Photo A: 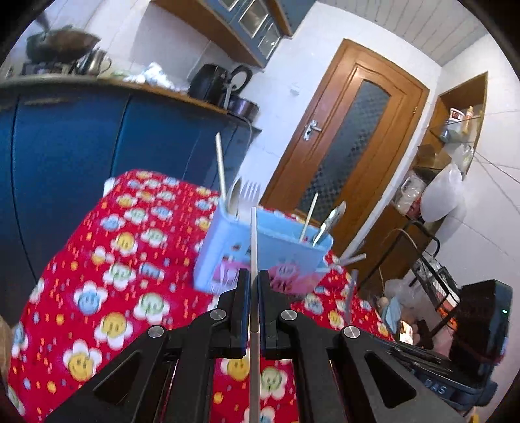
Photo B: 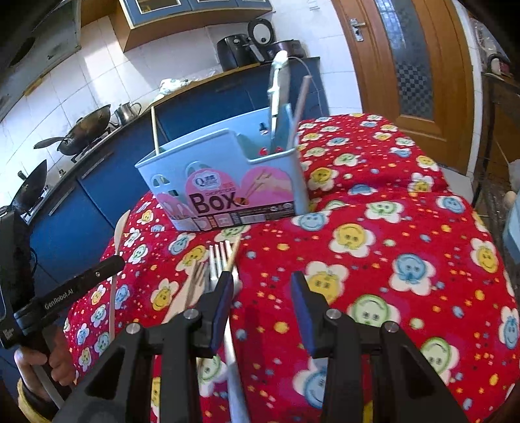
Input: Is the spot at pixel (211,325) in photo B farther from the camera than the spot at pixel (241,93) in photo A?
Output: Nope
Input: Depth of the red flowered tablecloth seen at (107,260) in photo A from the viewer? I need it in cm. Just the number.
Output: 20.0
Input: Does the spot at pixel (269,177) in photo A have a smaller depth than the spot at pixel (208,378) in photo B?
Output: Nope
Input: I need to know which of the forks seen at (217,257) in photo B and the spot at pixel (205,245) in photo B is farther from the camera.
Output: spot at pixel (205,245) in photo B
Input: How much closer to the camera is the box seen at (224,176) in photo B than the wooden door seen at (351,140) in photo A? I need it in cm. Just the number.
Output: 115.3
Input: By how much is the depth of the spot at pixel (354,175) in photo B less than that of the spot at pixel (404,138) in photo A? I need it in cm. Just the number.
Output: 95.0
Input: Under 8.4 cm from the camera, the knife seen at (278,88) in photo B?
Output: Nope
